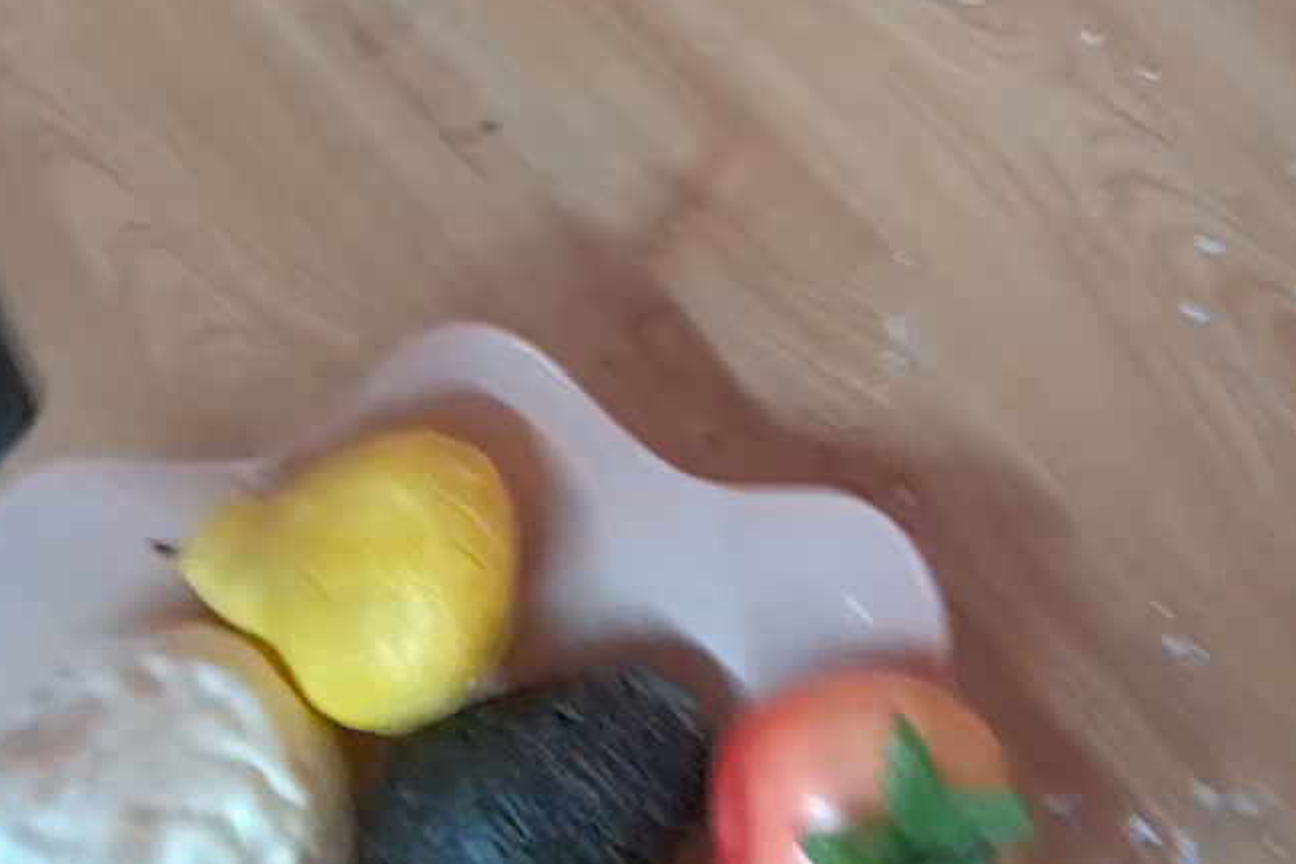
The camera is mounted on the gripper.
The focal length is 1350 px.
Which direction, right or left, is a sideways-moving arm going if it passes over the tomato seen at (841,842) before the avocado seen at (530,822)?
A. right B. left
B. left
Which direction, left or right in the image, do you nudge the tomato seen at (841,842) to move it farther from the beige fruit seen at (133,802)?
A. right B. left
A. right
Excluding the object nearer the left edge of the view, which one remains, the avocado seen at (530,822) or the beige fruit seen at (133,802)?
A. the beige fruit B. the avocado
B. the avocado
